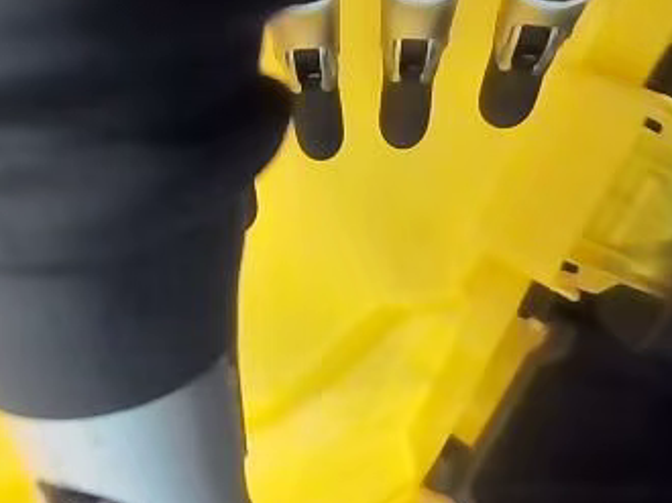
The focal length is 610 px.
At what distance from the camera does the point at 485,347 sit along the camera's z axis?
0.301m

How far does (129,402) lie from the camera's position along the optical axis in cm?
5.9

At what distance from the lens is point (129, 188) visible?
0.052 meters

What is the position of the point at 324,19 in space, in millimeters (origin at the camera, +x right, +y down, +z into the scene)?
(-3, -54, 148)

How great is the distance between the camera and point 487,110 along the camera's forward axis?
18.9 centimetres

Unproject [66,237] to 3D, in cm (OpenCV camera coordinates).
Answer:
(-2.3, -0.1, 5.2)

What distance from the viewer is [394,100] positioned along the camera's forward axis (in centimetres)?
18.6

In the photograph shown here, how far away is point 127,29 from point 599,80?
0.257 metres

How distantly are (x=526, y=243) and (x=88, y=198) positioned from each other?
258 mm

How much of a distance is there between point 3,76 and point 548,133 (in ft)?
0.834

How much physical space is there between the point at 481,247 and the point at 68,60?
248mm

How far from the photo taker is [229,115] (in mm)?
57

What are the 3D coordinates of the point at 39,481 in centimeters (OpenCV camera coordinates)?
(-3.2, 2.5, 6.4)

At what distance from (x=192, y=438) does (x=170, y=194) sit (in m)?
0.026

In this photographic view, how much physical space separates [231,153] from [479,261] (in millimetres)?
237

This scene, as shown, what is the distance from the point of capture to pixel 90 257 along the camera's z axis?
54 mm

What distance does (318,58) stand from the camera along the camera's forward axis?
0.527 feet

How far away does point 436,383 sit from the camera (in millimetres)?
304
